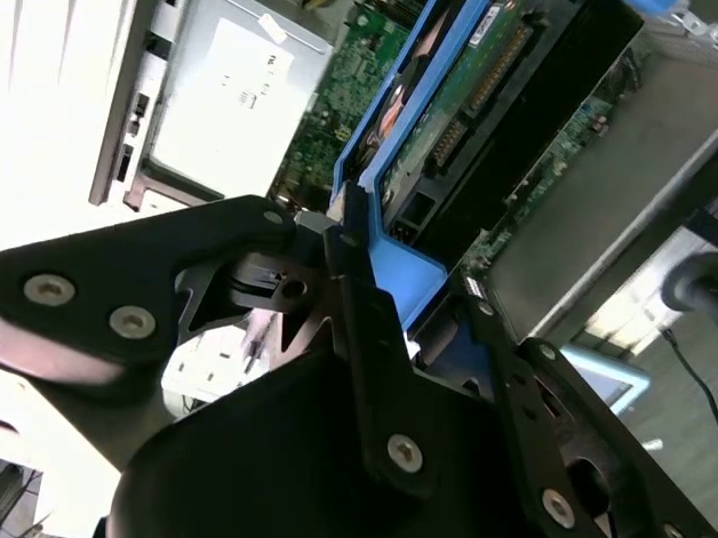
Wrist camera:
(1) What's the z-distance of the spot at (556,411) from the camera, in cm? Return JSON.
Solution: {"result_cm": 10.6}
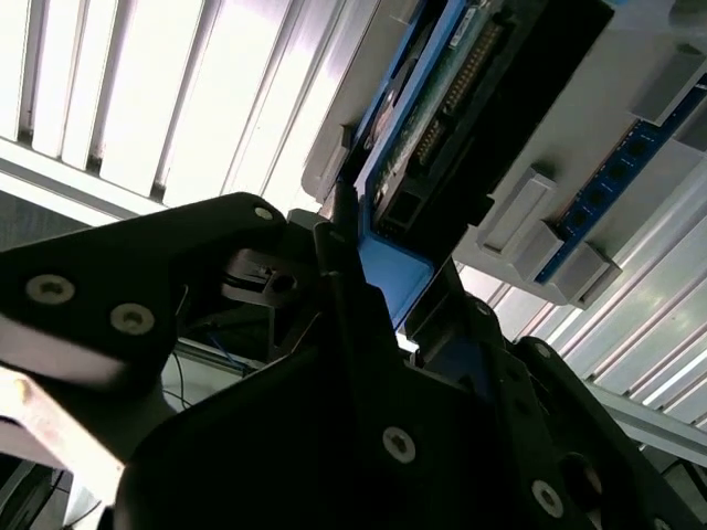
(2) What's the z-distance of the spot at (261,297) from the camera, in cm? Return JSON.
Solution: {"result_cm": 10.7}
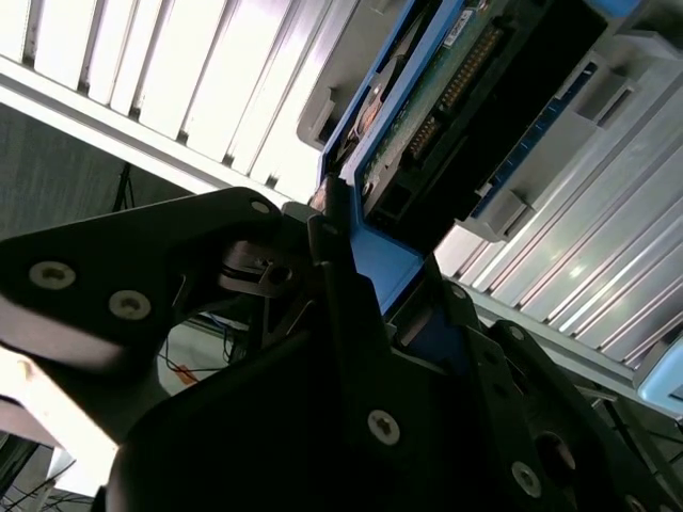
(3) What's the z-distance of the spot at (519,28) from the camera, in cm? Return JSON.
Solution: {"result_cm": 10.2}
